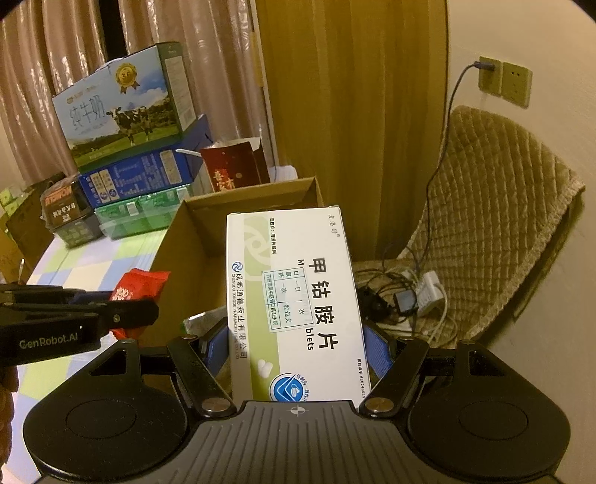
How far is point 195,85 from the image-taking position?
1225 mm

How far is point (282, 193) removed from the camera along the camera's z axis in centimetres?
40.9

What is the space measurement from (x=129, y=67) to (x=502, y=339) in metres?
1.042

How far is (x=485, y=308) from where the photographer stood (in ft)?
1.727

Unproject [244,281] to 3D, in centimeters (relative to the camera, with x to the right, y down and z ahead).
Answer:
(-2.6, 1.2, 13.8)

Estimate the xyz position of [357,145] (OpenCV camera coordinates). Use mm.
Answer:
(170, -312, 722)

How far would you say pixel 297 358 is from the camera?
4.84 inches

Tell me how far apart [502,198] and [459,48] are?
16.99 inches

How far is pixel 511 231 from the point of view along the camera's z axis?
1.439ft

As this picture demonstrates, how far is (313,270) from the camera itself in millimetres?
142

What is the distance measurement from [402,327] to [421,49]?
74.9 centimetres

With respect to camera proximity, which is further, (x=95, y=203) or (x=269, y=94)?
(x=269, y=94)

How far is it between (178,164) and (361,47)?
516 millimetres

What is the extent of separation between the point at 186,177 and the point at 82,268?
353mm

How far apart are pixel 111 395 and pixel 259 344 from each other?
80 mm

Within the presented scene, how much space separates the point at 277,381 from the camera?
11.8 centimetres

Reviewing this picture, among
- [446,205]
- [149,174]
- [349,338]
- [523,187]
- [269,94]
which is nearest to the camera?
[349,338]

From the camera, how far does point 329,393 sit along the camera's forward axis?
11.6 cm

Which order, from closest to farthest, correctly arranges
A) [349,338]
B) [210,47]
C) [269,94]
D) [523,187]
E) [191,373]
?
[191,373]
[349,338]
[523,187]
[269,94]
[210,47]

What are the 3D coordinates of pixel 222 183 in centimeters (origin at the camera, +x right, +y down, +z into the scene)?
(-14.4, -14.3, 51.3)

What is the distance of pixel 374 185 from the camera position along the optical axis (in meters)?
0.818

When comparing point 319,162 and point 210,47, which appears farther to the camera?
point 210,47

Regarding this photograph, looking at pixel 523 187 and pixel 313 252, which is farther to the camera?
pixel 523 187
